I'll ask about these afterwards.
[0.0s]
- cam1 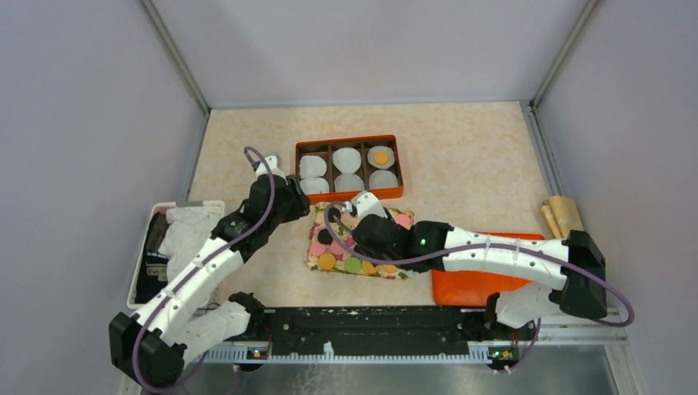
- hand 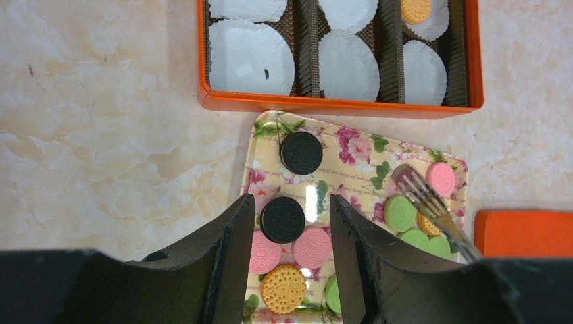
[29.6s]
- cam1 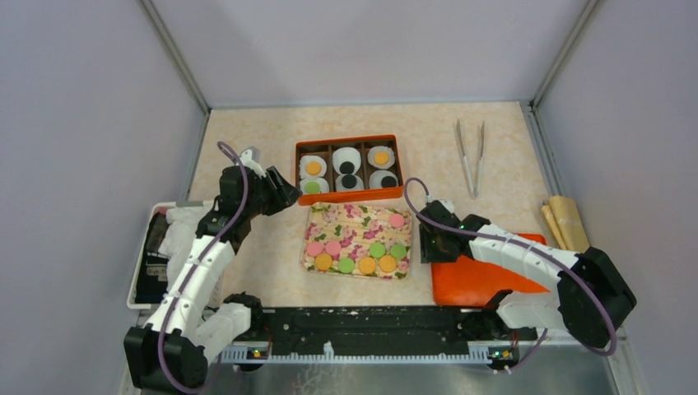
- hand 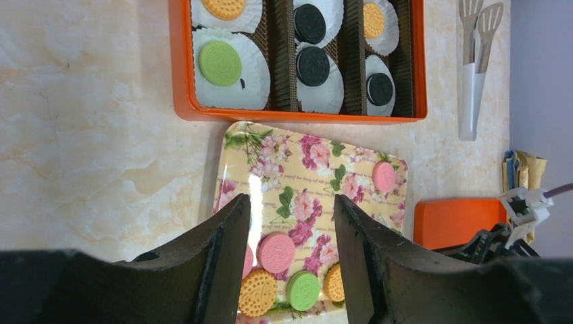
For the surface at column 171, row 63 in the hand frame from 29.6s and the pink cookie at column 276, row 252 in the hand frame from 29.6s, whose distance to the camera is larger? the pink cookie at column 276, row 252 in the hand frame from 29.6s
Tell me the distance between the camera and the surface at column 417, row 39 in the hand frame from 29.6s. about 40.5 cm
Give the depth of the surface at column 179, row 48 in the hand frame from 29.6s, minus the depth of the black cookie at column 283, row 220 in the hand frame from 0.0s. -4.8 cm
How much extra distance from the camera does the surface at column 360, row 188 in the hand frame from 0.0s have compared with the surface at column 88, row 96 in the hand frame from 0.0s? about 8.6 cm
